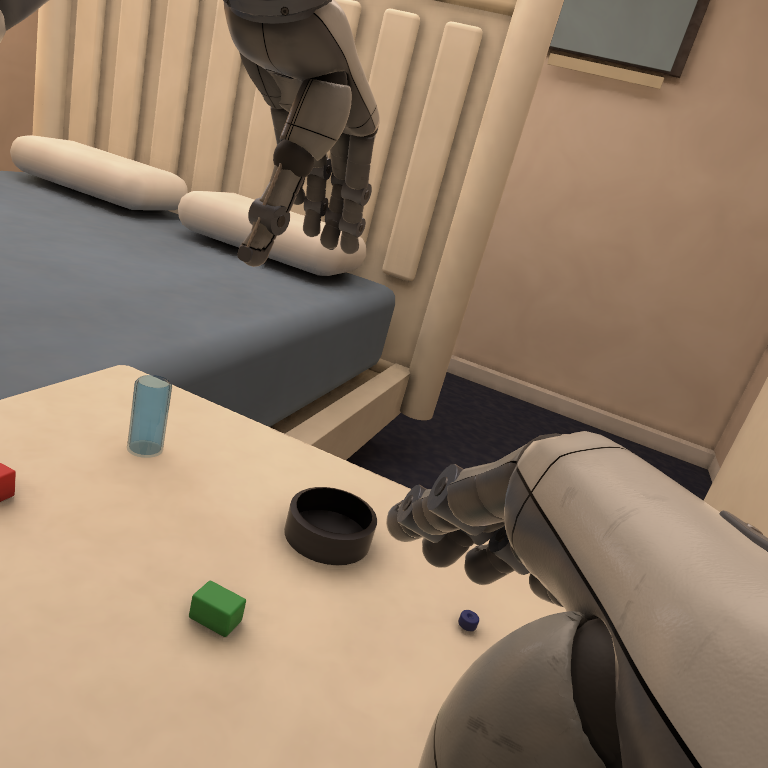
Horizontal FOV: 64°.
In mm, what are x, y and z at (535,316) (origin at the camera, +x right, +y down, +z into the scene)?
(847, -378, 3416)

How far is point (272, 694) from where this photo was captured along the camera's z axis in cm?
40.9

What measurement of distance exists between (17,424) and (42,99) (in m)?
2.559

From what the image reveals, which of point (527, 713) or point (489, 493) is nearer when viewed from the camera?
point (527, 713)

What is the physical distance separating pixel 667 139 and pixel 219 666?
327.1 centimetres

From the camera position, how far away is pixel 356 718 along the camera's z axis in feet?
1.342

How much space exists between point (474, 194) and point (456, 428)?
1.180 meters

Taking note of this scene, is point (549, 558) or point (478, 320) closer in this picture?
point (549, 558)

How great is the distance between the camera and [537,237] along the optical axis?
3.308m

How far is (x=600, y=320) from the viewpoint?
329.7 cm

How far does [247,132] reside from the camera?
2.357m

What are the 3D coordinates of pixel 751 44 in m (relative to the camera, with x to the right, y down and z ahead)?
(1.666, -1.539, 2.768)

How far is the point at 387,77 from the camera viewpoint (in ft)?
6.831

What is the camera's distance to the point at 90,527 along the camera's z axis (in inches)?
20.17

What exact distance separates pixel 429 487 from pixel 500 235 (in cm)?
169.5

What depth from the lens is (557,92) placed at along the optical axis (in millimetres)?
3099

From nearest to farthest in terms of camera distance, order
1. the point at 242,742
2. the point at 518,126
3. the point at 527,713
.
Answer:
the point at 527,713 → the point at 242,742 → the point at 518,126

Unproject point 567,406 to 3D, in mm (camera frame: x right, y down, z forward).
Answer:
(1023, 125, 3406)

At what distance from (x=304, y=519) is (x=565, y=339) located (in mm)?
3060

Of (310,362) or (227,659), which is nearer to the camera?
(227,659)

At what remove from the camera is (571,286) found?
10.850 feet

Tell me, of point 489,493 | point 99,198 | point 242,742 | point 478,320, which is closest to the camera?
point 489,493

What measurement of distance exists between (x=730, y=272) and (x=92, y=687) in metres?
3.334
